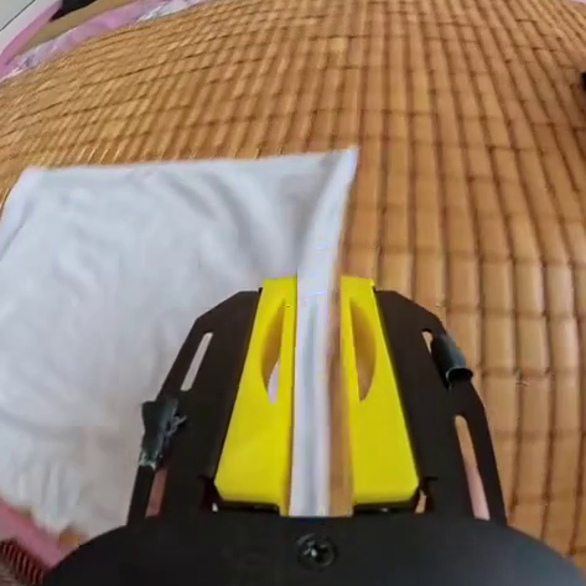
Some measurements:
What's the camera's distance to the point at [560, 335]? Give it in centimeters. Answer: approx. 19.0 cm
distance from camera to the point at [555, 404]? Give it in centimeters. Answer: approx. 17.6 cm
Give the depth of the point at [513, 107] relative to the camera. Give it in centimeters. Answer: approx. 27.5 cm
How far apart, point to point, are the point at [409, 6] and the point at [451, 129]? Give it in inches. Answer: approx. 11.3 in
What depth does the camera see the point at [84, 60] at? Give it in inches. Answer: approx. 22.1 in
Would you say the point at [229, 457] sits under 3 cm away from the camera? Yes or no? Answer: no
